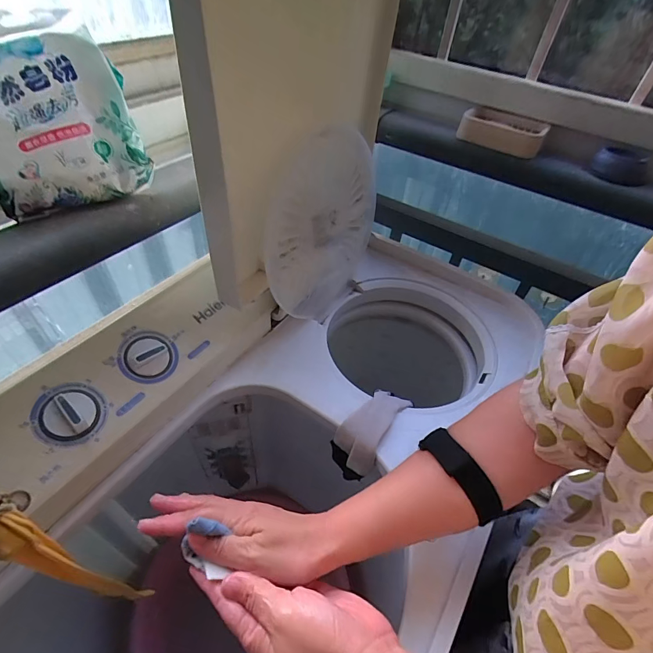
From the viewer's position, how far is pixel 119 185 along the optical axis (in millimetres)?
374

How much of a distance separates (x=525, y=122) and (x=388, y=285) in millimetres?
322

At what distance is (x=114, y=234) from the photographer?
1.211 feet

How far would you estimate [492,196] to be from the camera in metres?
0.760

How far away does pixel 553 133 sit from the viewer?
0.545m

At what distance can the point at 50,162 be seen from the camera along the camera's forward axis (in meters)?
0.341

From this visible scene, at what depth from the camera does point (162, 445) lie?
17.51 inches

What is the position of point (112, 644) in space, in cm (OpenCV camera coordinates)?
(-39.2, 58.5, 69.6)

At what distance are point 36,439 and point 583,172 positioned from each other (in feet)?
2.393

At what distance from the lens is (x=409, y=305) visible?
2.174 feet

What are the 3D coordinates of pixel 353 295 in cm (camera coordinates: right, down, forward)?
(4.6, -5.1, 63.8)

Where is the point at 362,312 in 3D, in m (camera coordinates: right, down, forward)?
(0.065, -0.024, 0.676)

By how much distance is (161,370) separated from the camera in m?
0.424

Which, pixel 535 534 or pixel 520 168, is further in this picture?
pixel 520 168

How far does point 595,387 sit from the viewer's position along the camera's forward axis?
0.227m

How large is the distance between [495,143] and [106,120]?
1.675 ft

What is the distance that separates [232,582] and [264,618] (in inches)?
1.35

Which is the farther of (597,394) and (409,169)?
(409,169)

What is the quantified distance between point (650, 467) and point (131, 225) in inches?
17.88

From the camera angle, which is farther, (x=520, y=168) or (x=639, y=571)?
(x=520, y=168)

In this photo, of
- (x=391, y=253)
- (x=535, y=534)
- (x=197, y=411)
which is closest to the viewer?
(x=535, y=534)

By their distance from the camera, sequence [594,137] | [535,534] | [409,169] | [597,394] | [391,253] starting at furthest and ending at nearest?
[409,169]
[391,253]
[594,137]
[535,534]
[597,394]

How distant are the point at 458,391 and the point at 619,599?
57.7 centimetres
